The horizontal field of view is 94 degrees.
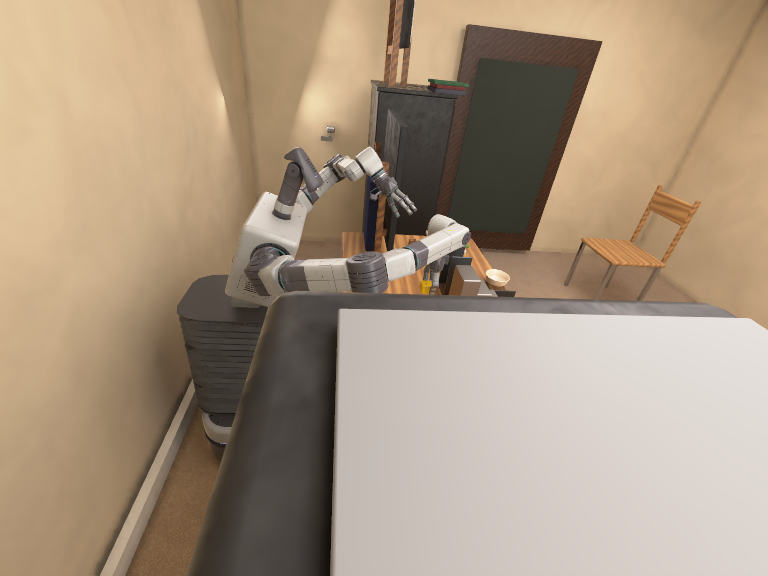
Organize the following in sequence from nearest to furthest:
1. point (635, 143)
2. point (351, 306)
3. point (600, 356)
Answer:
point (600, 356)
point (351, 306)
point (635, 143)

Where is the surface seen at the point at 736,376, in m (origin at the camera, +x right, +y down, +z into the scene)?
(0.230, 0.058, 0.234)

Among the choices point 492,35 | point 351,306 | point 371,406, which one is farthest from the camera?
point 492,35

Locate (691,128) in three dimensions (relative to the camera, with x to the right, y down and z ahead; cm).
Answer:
(288.5, -149.6, 337.0)

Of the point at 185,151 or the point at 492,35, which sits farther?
the point at 492,35

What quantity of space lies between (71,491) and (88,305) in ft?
1.86

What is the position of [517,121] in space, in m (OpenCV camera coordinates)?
(1.146, -1.430, 3.085)

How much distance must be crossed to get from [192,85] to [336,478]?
2.29m

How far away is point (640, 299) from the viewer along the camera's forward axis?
2.99 metres

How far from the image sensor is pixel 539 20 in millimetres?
2805

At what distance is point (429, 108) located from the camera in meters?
2.32

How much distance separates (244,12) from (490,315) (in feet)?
10.81

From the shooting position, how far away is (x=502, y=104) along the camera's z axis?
300.1cm

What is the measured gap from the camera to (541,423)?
188 mm

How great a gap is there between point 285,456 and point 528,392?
13.6 cm

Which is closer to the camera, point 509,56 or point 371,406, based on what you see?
point 371,406

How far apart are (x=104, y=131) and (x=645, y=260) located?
3430 millimetres

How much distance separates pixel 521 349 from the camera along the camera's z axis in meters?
0.24

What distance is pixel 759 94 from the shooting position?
288.9cm

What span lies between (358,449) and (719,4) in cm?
445.0

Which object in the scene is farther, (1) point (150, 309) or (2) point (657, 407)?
(1) point (150, 309)

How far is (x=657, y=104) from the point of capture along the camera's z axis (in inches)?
127.00

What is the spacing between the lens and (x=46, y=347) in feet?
3.24
